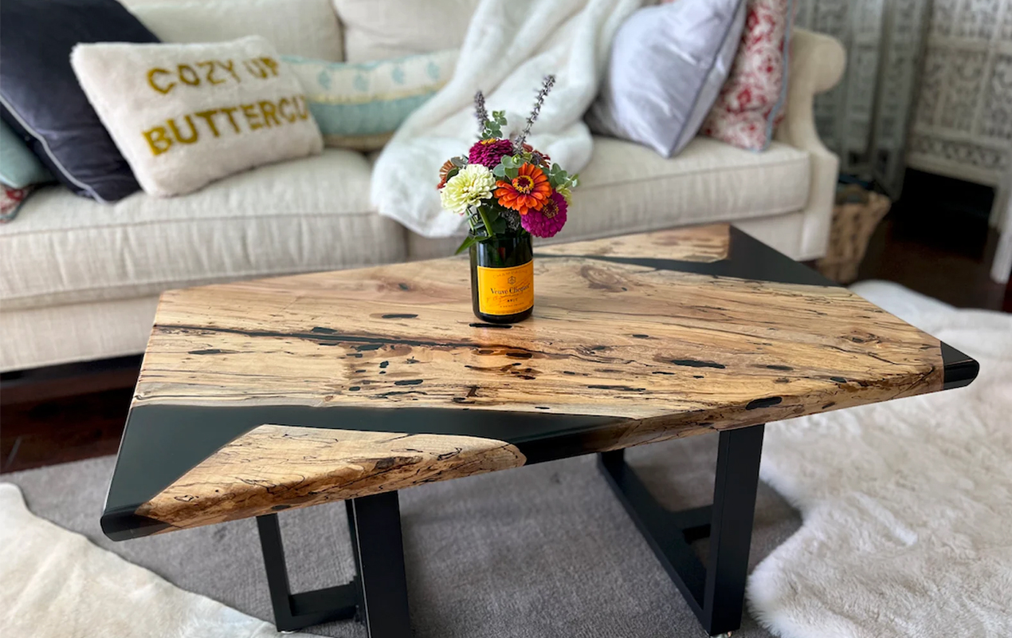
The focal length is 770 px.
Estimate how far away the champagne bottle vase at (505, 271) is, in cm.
107.6
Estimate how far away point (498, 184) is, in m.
1.046
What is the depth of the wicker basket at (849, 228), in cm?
227.9
